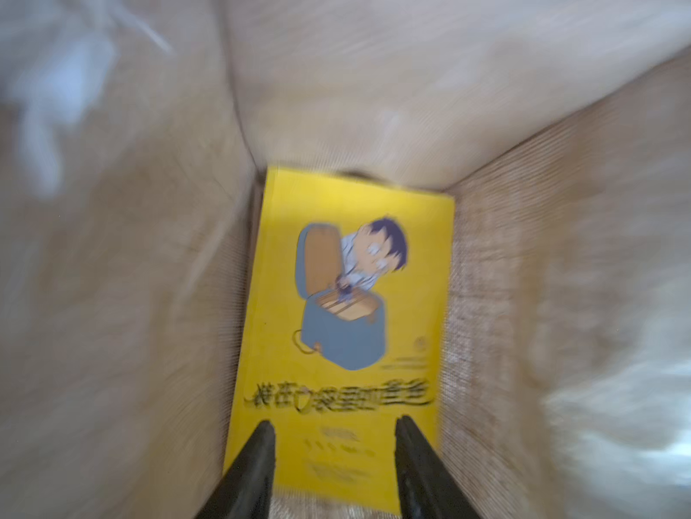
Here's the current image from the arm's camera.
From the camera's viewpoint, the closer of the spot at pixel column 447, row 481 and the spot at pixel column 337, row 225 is the spot at pixel column 447, row 481.
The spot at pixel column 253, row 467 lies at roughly 2.7 inches from the camera.
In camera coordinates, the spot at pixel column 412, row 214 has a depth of 7.6 inches.
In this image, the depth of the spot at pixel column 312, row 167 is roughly 6.9 inches.
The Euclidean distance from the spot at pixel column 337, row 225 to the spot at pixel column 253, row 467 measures 5.5 inches.
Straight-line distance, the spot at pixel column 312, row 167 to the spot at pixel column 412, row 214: 2.8 inches.
